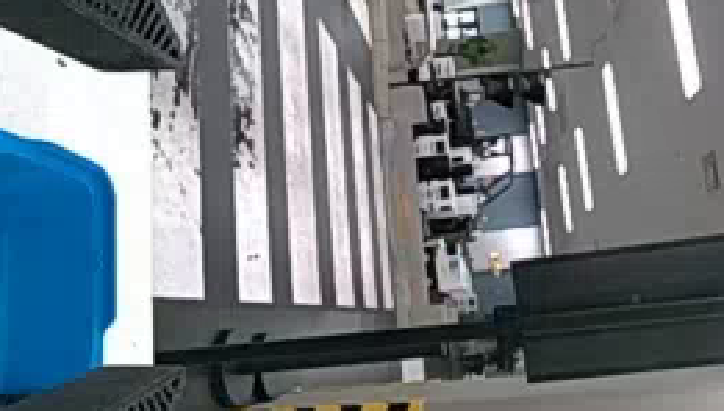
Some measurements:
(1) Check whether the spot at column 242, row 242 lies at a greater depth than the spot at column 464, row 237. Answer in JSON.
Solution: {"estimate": false}
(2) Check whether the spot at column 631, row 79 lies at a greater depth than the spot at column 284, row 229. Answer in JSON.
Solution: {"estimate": true}
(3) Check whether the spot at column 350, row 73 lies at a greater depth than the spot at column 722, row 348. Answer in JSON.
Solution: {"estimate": true}
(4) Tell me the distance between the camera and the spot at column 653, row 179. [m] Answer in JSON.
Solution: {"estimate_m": 4.75}
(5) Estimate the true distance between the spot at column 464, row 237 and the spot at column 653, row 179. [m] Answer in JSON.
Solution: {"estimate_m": 2.94}
